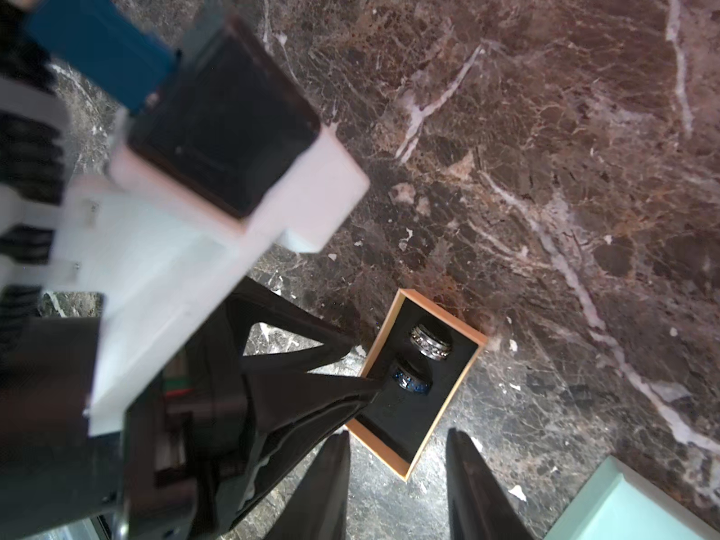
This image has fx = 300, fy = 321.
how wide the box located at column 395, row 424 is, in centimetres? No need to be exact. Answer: 5cm
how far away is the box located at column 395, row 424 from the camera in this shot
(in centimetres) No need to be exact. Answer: 17cm
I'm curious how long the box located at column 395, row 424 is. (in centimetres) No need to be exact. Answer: 8cm
